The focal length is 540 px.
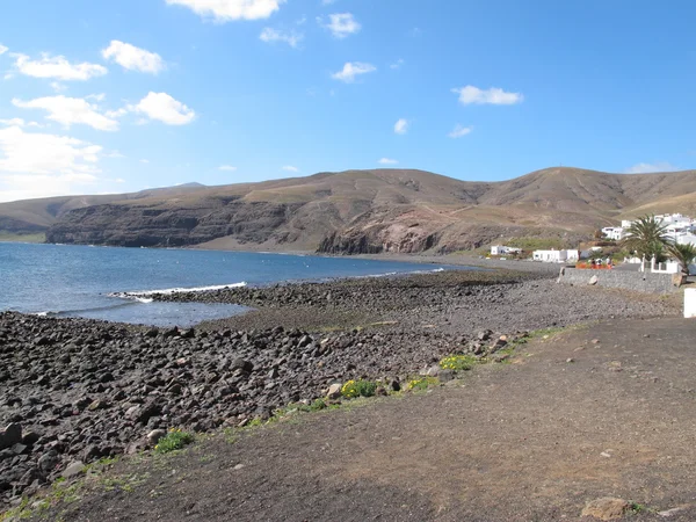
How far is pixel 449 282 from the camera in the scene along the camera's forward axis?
54.9 m

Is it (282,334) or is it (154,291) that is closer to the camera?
(282,334)

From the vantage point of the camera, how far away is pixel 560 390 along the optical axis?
416 inches

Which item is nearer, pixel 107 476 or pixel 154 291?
pixel 107 476

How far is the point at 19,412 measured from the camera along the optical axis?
12406mm

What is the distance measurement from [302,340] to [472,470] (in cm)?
1281

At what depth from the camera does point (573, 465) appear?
664cm

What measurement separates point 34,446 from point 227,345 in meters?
10.5

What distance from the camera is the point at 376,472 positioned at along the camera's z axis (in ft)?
22.5

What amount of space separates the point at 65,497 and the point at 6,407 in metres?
7.57

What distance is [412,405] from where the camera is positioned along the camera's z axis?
993cm

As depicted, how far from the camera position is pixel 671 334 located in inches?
642

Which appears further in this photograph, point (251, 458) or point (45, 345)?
point (45, 345)

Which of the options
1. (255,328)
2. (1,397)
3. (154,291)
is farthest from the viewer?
(154,291)

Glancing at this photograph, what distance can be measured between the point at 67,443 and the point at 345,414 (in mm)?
5027

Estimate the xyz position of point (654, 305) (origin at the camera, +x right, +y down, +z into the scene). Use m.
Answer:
(15.51, 2.26, 27.31)

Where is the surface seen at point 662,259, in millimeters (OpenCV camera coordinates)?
(25922, -143, 44469)

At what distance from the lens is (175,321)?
3102cm

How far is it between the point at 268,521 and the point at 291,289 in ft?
138

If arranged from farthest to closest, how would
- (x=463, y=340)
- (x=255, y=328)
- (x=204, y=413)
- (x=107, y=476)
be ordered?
(x=255, y=328) > (x=463, y=340) > (x=204, y=413) > (x=107, y=476)

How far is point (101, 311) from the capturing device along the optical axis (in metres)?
36.1

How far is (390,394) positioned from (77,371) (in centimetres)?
1101

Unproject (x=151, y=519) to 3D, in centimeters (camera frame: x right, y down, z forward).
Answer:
(-223, 292, 612)
